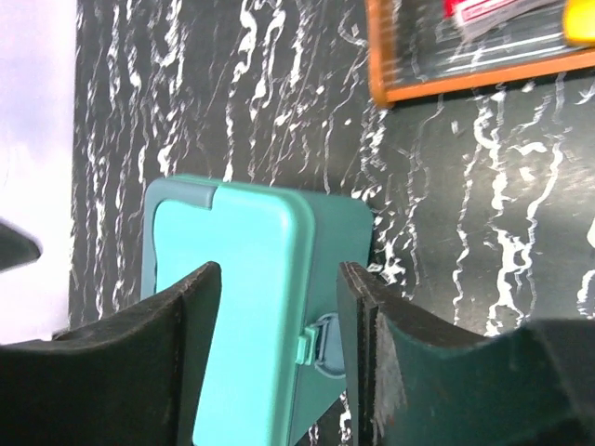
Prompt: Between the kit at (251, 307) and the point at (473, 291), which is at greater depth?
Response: the point at (473, 291)

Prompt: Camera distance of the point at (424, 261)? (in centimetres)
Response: 33.5 centimetres

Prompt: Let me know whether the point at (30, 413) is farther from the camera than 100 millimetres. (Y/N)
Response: N

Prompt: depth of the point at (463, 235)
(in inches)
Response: 12.4 inches

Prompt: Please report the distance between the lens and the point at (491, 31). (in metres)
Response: 0.294 metres

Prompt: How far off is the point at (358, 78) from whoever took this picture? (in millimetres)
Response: 358 millimetres

